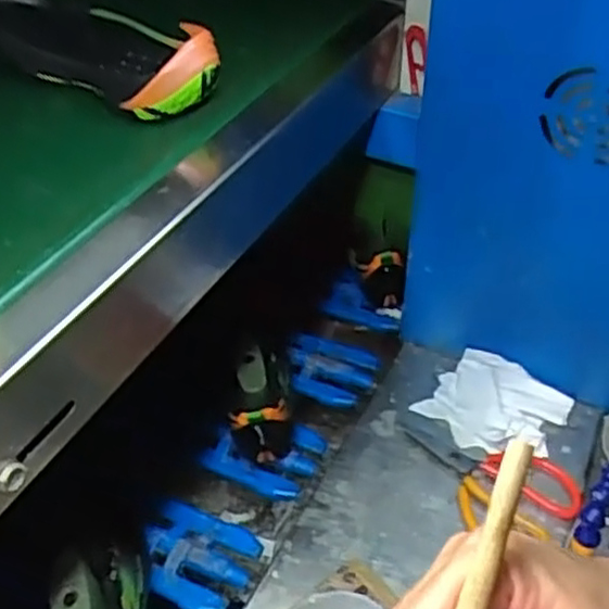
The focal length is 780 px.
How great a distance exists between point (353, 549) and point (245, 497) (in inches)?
8.82

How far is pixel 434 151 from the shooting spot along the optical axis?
0.827m

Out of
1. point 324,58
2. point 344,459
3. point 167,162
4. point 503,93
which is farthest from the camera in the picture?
point 344,459

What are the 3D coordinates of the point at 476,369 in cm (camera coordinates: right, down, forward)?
(20.3, 7.7, 91.8)

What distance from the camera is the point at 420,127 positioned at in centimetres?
80.9

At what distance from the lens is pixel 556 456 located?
83.4cm

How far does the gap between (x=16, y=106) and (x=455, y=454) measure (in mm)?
545

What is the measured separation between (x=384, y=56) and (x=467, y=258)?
0.799 ft

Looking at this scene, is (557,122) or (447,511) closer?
(557,122)

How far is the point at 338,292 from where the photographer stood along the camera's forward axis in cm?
115.0

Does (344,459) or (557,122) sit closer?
(557,122)

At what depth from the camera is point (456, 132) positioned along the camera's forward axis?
796 mm

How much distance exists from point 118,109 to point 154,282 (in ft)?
1.437

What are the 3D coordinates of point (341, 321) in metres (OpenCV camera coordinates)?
(0.056, 0.026, 1.171)

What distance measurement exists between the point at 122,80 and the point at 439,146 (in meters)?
0.354

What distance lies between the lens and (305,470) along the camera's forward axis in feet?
2.894

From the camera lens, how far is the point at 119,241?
48.5 centimetres

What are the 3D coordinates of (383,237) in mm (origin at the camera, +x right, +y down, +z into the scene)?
(106, -90, 1038)

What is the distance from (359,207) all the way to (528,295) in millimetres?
234

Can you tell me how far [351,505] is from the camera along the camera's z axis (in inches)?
31.25

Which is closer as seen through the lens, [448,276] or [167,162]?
[167,162]

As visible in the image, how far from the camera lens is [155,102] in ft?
1.900

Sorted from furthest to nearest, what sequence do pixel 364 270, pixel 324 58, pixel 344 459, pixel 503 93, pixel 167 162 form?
pixel 364 270, pixel 344 459, pixel 324 58, pixel 503 93, pixel 167 162
